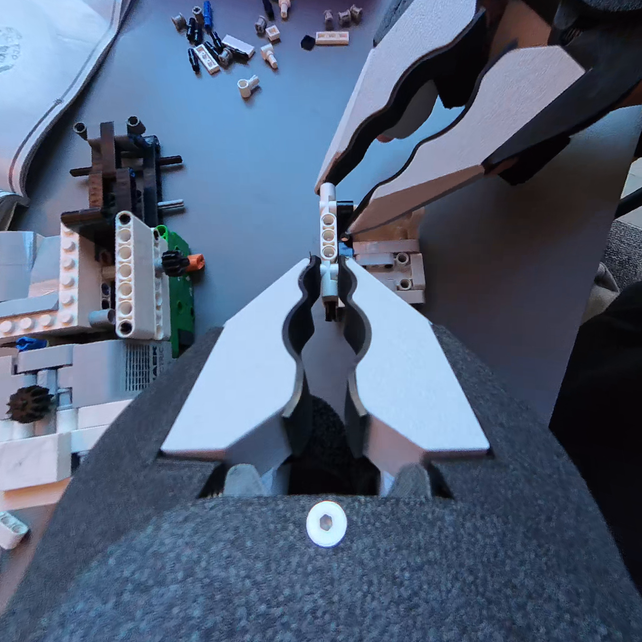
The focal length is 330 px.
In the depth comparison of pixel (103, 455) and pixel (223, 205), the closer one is pixel (103, 455).
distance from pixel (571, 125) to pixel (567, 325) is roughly 124 mm
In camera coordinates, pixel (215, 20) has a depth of 231 mm.
